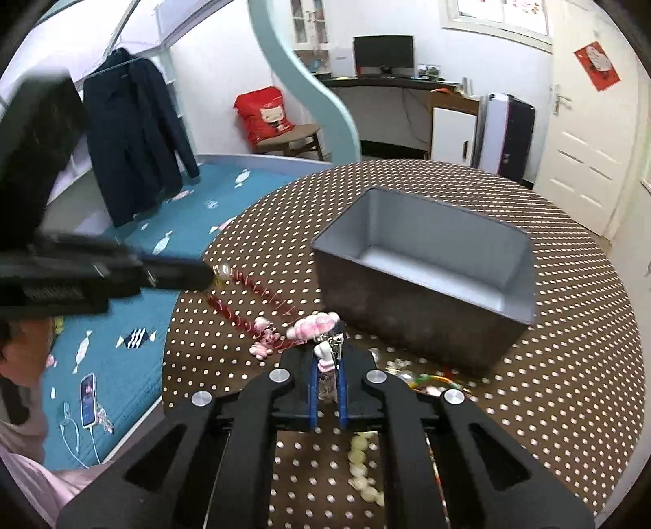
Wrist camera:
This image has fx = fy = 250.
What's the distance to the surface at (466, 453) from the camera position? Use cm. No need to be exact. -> 4 cm
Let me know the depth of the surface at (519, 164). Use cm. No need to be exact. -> 115 cm
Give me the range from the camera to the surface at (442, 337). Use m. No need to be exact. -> 0.14 m
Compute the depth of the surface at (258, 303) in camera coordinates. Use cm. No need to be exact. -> 22 cm
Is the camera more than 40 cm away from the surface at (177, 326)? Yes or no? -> No
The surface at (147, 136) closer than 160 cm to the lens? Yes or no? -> Yes
